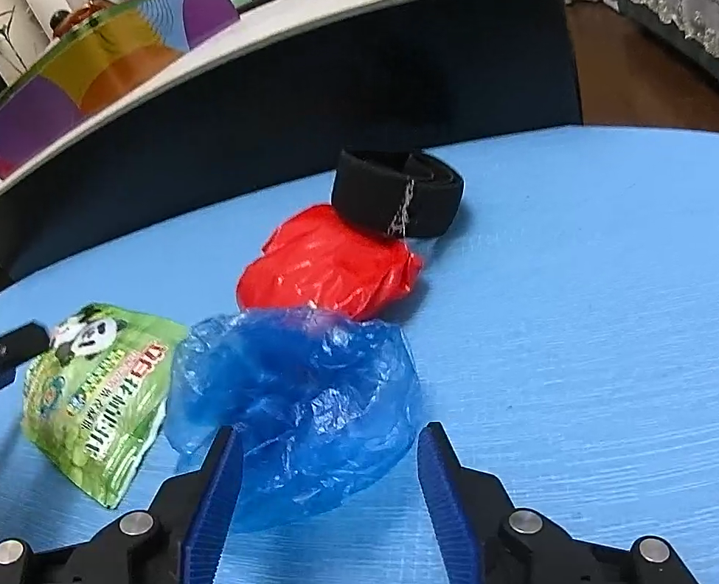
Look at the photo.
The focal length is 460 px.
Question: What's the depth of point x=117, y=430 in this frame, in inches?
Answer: 6.8

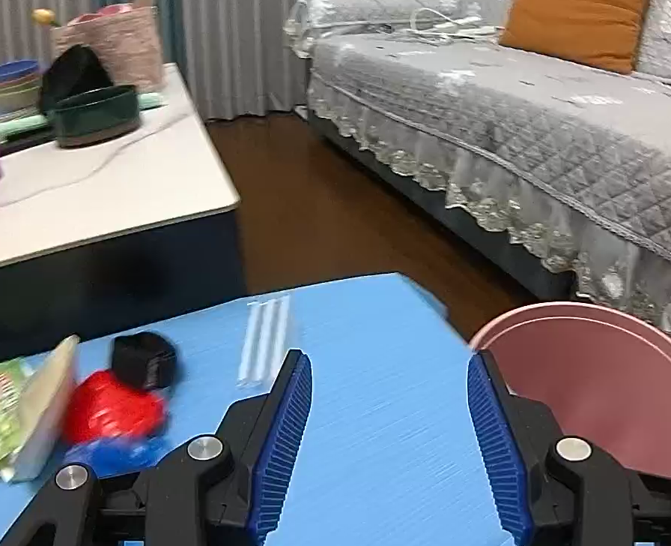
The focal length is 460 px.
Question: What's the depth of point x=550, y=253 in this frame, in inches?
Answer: 27.8

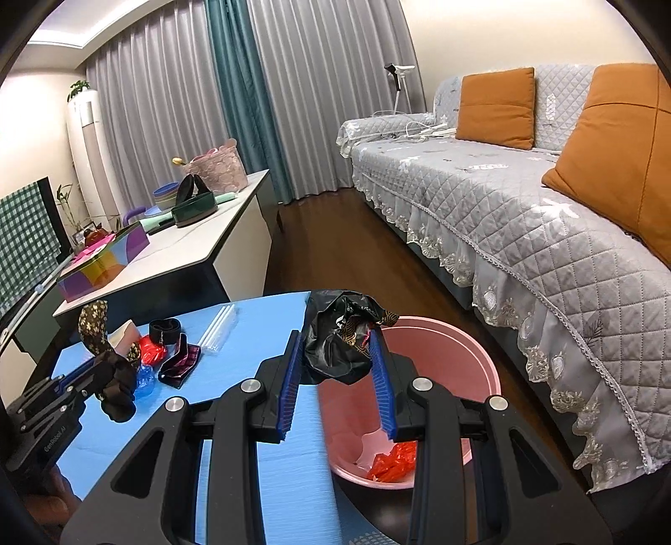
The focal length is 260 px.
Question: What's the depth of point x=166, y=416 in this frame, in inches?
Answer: 2.2

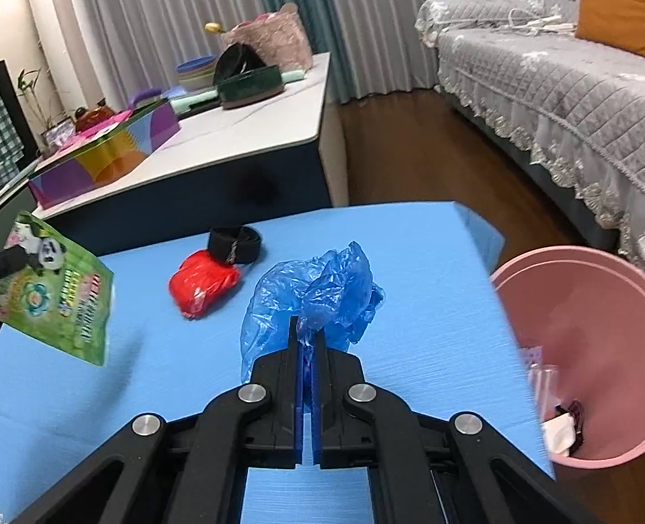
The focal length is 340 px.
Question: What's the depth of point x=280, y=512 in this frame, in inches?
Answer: 6.5

